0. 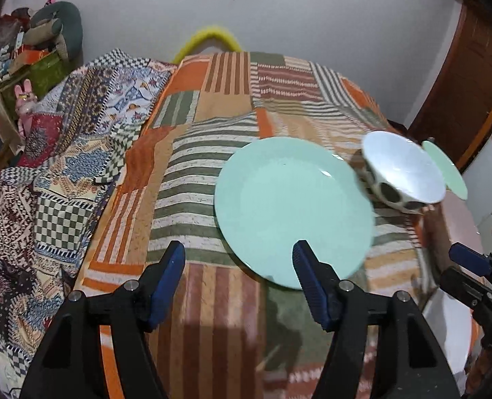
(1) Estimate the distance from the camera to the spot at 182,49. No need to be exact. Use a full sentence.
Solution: Relative to the camera, the spot at 182,49 sits at a depth of 41 inches.
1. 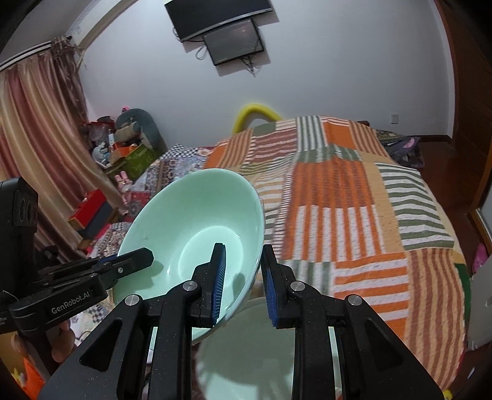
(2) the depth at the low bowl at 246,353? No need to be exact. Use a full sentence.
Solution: From the look of it, the low bowl at 246,353 is 8 inches from the camera.
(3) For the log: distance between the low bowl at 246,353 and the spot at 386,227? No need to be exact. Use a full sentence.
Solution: A straight line from the low bowl at 246,353 to the spot at 386,227 would be 11 inches long.
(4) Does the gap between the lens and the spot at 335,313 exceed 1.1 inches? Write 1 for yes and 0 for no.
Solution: 1
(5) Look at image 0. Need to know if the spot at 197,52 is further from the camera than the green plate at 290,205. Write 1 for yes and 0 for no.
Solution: 1
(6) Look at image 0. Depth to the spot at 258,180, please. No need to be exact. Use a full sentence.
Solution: The spot at 258,180 is at a depth of 9 inches.
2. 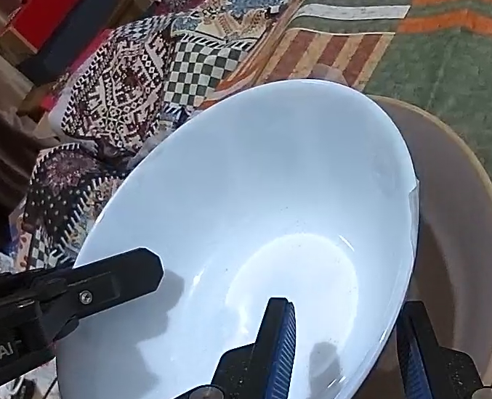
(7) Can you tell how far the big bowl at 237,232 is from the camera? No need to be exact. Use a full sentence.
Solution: In this image, the depth of the big bowl at 237,232 is roughly 7 inches.
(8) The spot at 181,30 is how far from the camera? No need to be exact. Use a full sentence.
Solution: From the lens, the spot at 181,30 is about 25 inches away.
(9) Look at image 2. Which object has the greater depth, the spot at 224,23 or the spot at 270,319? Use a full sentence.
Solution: Comparing how far the spot at 224,23 and the spot at 270,319 are from the camera, the farther is the spot at 224,23.
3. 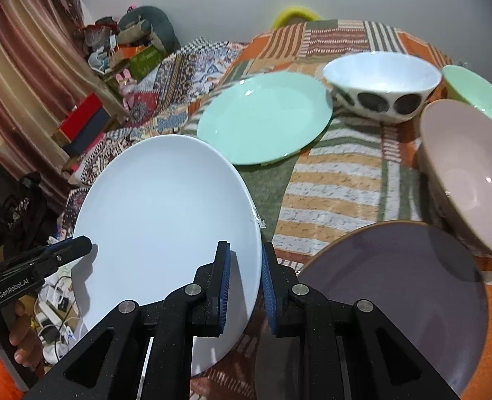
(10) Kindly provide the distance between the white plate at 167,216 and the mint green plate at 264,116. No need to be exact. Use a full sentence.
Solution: Taking depth into account, the white plate at 167,216 and the mint green plate at 264,116 are 7 inches apart.
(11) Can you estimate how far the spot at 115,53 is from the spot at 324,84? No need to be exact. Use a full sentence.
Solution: The real-world distance between the spot at 324,84 and the spot at 115,53 is approximately 57 inches.
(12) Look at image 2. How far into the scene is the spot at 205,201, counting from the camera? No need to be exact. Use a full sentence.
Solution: The distance between the lens and the spot at 205,201 is 8 inches.
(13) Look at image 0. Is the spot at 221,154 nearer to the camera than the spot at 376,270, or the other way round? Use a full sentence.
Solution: Of the spot at 376,270 and the spot at 221,154, the shallower in depth is the spot at 376,270.
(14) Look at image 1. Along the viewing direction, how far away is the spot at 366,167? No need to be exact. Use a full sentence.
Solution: The camera depth at the spot at 366,167 is 14 inches.
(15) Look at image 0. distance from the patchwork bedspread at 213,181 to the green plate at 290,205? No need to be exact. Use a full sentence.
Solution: The estimated distance from the green plate at 290,205 to the patchwork bedspread at 213,181 is 4 inches.
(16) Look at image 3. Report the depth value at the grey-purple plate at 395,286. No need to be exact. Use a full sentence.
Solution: The range from the camera to the grey-purple plate at 395,286 is 5 inches.
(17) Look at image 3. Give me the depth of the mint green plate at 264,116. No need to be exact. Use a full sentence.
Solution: Seen from the camera, the mint green plate at 264,116 lies at a depth of 11 inches.
